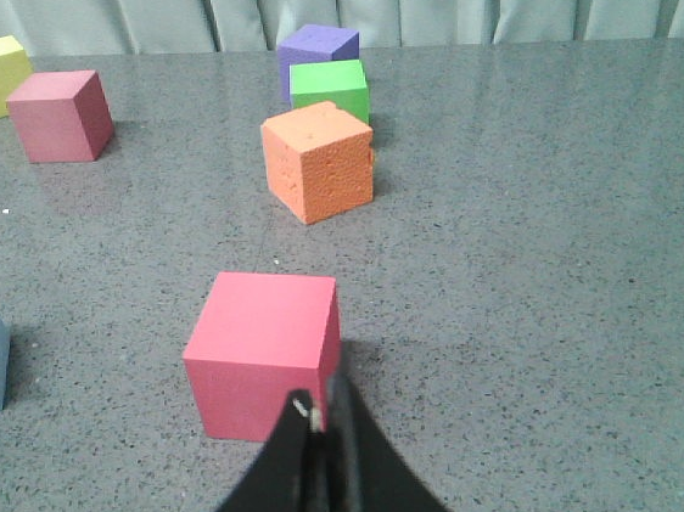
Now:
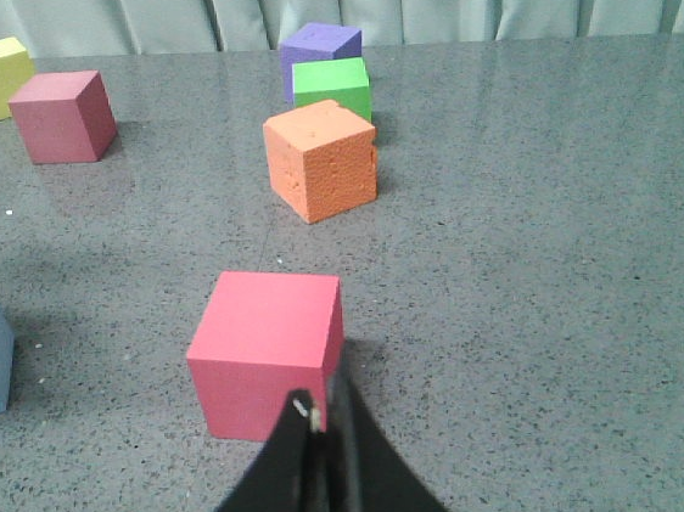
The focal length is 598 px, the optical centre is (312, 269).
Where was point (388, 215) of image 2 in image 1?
[385, 217]
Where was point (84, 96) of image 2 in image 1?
[82, 96]
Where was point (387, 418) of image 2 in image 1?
[383, 419]
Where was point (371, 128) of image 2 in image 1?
[369, 130]
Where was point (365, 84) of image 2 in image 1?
[363, 86]
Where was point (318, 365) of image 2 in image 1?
[315, 366]
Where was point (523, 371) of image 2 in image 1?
[518, 373]
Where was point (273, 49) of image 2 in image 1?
[271, 50]
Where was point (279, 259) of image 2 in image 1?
[275, 260]
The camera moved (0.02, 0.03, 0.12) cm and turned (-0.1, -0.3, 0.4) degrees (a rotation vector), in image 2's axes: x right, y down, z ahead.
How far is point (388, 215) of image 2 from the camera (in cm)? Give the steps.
Match in image 1: (385, 217)
Lens distortion: small
Without the rotation = (385, 217) rotated by (0.1, 0.3, -0.4) degrees = (388, 215)
Shift in x = 388 - 388 = 0 px, too small to triangulate
Depth ≈ 44.2 cm
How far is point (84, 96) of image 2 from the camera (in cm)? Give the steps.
Match in image 1: (82, 96)
Lens distortion: small
Without the rotation = (82, 96) rotated by (0.1, 0.3, -0.4) degrees = (84, 97)
Shift in y = 97 - 96 = 1 px, too small to triangulate
Depth ≈ 51.9 cm
